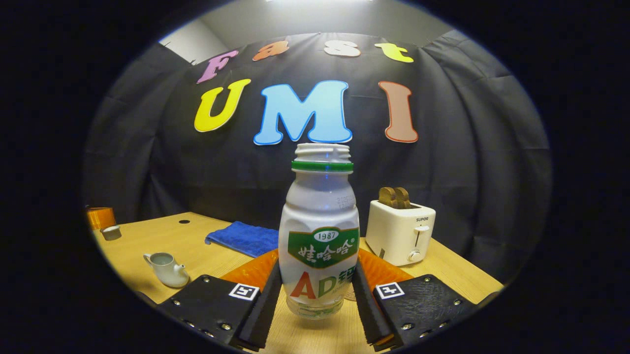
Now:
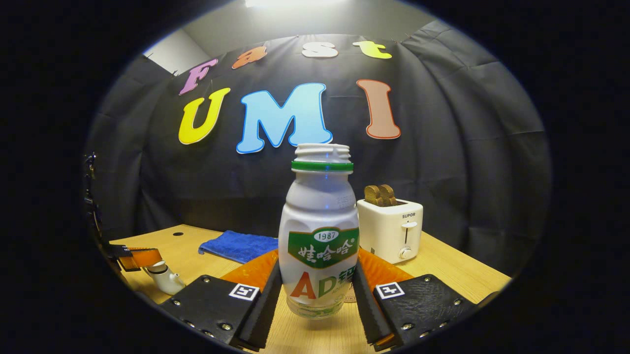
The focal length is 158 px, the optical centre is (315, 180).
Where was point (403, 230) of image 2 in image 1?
[415, 233]
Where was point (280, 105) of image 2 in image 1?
[301, 100]
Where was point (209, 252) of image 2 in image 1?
[216, 243]
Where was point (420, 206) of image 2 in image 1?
[433, 211]
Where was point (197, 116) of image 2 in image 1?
[214, 105]
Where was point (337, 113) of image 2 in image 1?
[358, 112]
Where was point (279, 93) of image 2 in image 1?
[301, 88]
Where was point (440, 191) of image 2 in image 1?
[450, 199]
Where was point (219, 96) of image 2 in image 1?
[238, 87]
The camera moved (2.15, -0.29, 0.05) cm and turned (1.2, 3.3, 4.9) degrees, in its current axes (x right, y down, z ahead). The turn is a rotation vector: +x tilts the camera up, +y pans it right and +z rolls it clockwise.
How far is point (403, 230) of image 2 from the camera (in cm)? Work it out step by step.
Same point in image 1: (415, 233)
Lens distortion: too large to triangulate
Estimated depth ≈ 28.1 cm
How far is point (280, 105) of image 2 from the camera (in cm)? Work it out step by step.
Same point in image 1: (301, 100)
Lens distortion: too large to triangulate
Estimated depth ≈ 51.5 cm
